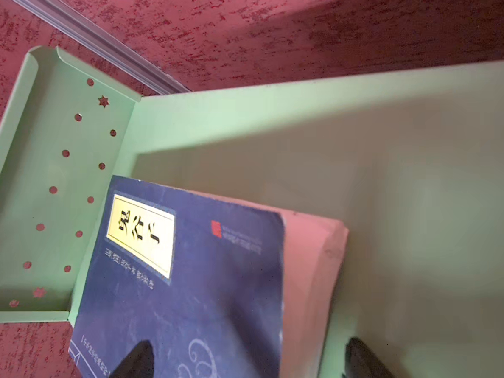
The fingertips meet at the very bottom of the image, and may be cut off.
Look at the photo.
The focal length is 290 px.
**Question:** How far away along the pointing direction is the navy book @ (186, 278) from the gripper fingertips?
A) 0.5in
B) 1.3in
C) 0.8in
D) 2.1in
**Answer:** B

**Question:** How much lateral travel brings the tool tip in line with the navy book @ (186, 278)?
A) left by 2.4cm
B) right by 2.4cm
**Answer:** A

